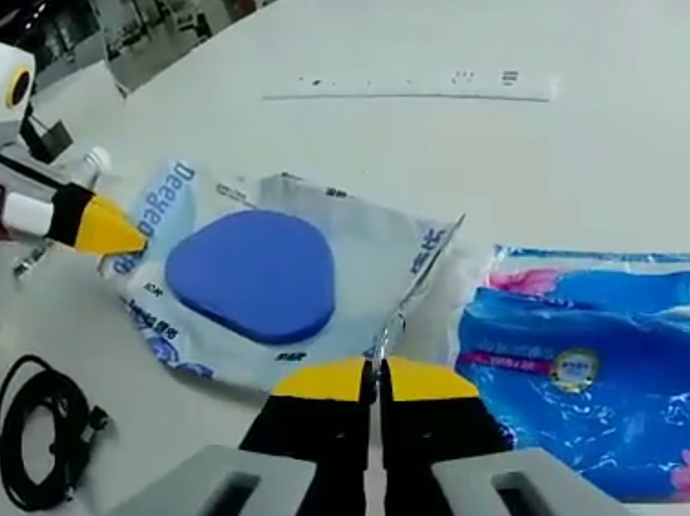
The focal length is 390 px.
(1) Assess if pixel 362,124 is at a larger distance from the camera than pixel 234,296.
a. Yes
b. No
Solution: a
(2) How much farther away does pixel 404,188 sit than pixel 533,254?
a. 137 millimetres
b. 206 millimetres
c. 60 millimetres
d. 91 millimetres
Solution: c
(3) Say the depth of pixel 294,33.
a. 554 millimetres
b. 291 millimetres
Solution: a
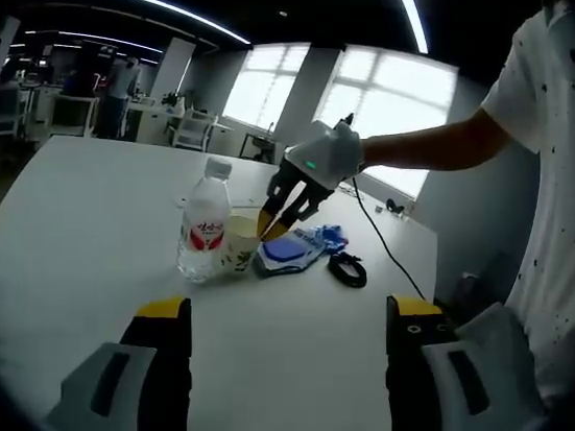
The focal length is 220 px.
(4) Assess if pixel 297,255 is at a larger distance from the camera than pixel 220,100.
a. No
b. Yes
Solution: a
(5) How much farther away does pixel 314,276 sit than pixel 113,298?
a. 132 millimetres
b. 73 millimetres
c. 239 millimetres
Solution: c
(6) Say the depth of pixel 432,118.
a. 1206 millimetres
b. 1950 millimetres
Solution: b
